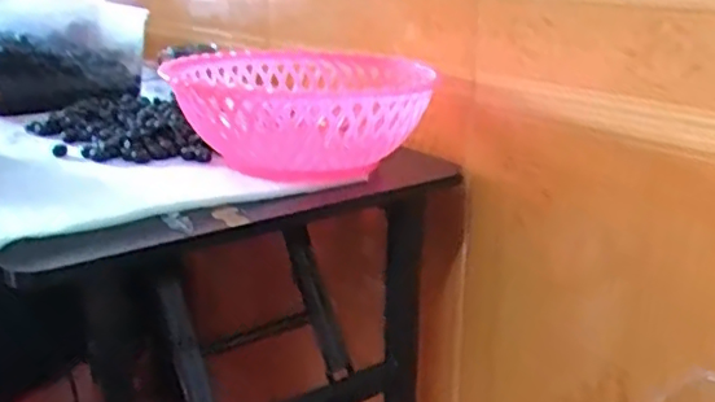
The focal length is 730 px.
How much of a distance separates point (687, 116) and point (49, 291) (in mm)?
582

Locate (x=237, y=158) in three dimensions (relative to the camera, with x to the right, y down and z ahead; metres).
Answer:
(-0.133, -0.047, 0.811)

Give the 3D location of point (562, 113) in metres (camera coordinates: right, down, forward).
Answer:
(0.216, -0.092, 0.767)

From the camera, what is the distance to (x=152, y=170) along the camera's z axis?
0.869 metres

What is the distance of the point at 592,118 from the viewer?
742mm

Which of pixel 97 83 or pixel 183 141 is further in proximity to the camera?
pixel 97 83

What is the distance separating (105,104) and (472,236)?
58.9 centimetres

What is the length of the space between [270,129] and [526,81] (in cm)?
28.4

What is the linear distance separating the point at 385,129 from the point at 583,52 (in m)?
0.213

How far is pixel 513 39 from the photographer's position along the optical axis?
2.617ft

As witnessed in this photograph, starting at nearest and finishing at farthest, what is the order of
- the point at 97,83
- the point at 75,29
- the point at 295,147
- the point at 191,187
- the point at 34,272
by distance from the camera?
1. the point at 34,272
2. the point at 295,147
3. the point at 191,187
4. the point at 97,83
5. the point at 75,29

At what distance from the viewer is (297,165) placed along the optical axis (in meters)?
0.766

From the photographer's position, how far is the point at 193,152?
89.3 centimetres

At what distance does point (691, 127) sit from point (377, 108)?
290 mm

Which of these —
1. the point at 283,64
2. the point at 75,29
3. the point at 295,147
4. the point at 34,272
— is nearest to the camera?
the point at 34,272

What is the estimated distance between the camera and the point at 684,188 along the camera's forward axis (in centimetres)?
67.6

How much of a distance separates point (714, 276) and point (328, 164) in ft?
1.262

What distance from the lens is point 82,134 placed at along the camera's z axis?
1009 mm

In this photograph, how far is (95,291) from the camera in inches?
25.63

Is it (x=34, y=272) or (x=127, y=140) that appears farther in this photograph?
(x=127, y=140)

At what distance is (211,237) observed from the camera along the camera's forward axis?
69.0 centimetres

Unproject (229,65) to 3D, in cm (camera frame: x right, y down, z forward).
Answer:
(-17.3, -18.4, 98.9)

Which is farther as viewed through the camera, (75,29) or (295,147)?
(75,29)
